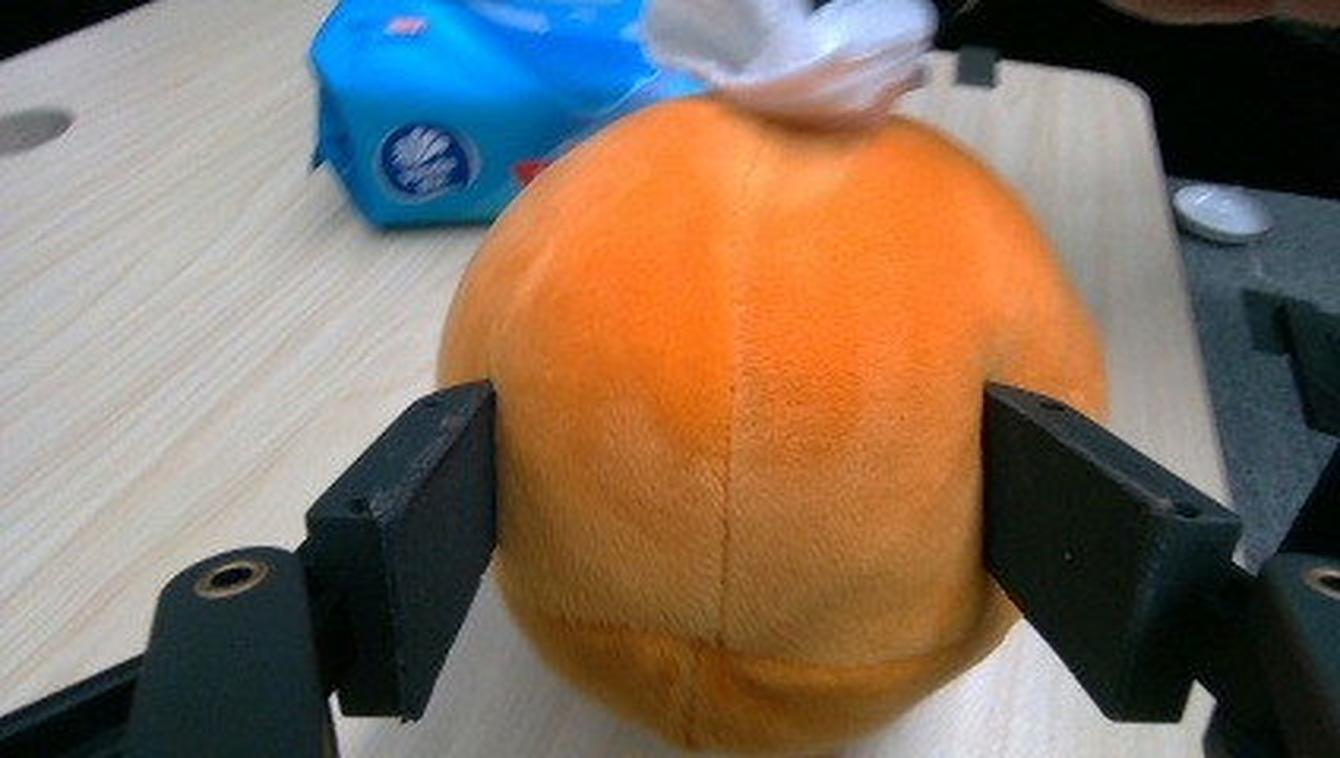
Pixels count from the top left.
A robot computes the horizontal offset from the blue wipes pack to the orange plush in image pixels, with x increasing rightward. Is that offset negative or positive?
Positive.

If the orange plush and the blue wipes pack traded places, would the orange plush end up to the right or left of the blue wipes pack?
Left.

If you pan a magnifier downward starting at the photo's top edge, which of the wipe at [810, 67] or the orange plush does it pass over first?
The wipe.

If a sonar at the camera pinged, whose echo would come back last, the blue wipes pack or the wipe?
The blue wipes pack.

Pushing a blind up over this picture from the bottom, which disappears first: the wipe or the orange plush?
The orange plush.

